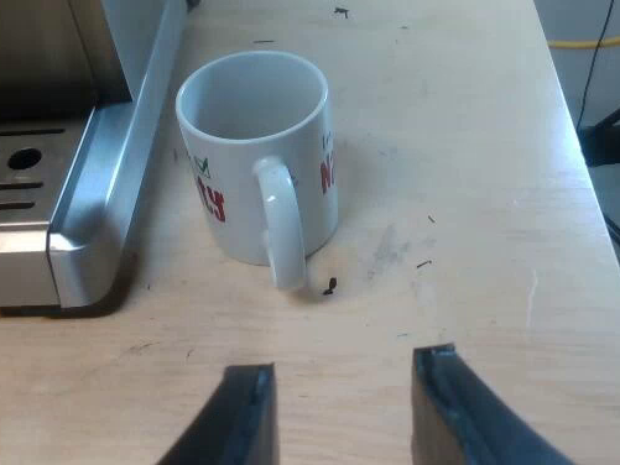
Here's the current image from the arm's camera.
Depth reading at the white mug at 259,166? Answer in inches. Digits only.
=> 15.1
Please tell me the depth of the spot at pixel 582,228 as seen from the camera. Answer in inches. Digits only.
=> 17.6
how far away is the spot at pixel 532,209 from the camera in this shot
Answer in inches. Digits only.
=> 18.1
What distance is the spot at pixel 543,427 from the camera at? Answer in inches. Digits only.
=> 14.2
As seen in the photo, which lies farther from the camera: the spot at pixel 250,131 or the spot at pixel 147,408?
=> spot at pixel 250,131
What's the distance to the spot at pixel 60,176 from the camera position? Answer in inches. Digits only.
=> 16.8
